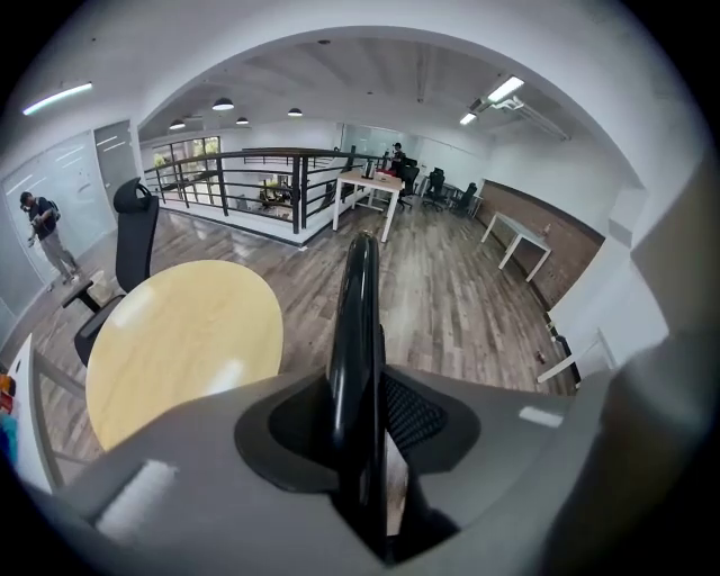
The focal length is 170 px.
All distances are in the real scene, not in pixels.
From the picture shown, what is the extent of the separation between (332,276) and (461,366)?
4.380ft

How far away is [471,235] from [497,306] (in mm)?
2512

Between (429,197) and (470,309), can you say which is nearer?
(470,309)

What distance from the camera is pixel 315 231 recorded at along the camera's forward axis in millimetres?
2055

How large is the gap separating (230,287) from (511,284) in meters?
3.356

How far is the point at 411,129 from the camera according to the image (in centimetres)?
435.4

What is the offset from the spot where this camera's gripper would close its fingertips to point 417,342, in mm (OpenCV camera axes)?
(472, 391, 1090)

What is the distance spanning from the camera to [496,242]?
3653 millimetres

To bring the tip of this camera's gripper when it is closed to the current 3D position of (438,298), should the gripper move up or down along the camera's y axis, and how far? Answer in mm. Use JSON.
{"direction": "down", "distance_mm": 96}

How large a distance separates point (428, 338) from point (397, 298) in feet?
1.452

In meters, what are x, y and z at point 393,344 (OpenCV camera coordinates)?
(0.277, 0.436, 1.158)

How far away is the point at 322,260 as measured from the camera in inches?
69.11

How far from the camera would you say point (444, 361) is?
3.618ft

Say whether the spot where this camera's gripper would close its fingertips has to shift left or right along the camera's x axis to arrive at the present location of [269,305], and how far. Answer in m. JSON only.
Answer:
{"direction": "left", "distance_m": 0.214}

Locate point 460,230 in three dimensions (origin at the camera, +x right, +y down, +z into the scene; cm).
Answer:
(253.0, -128.6, 355.8)

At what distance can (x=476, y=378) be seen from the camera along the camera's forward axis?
3.336 ft

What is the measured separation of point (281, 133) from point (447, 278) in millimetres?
7167

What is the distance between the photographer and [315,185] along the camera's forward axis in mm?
1873

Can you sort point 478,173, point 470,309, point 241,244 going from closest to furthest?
point 470,309 < point 241,244 < point 478,173

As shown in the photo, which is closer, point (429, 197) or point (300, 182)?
point (300, 182)

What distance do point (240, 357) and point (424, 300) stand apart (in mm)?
1555

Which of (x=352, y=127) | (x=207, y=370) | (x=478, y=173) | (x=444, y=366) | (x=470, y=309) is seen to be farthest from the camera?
(x=352, y=127)

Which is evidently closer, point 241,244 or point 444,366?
point 444,366

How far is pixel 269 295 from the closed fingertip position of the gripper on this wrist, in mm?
375

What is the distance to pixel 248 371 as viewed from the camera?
0.870 ft

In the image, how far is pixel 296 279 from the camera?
4.871 ft

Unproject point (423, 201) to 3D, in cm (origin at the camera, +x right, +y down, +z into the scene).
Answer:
(215.5, -256.3, 477.7)
